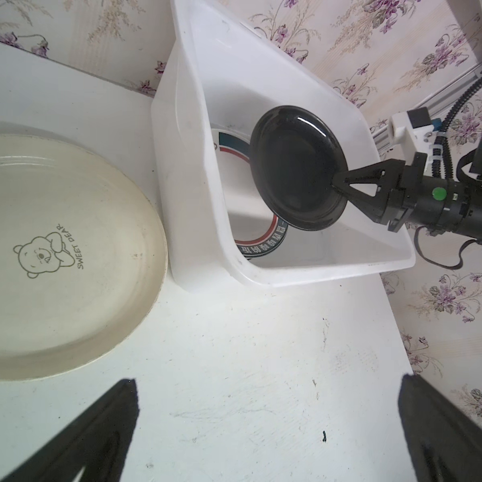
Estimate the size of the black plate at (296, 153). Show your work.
Actual size ~ 15.1 cm
Edge pixels: (299, 107), (299, 228)
Apparent size = 228 - 107 = 121 px
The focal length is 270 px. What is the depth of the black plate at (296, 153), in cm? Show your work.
Distance = focal length * actual size / apparent size = 270 * 15.1 / 121 = 33.7 cm
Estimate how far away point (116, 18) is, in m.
0.328
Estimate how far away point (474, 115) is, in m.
0.627
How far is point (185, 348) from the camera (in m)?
0.300
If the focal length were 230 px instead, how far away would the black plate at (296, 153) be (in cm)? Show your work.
Distance = focal length * actual size / apparent size = 230 * 15.1 / 121 = 28.7 cm
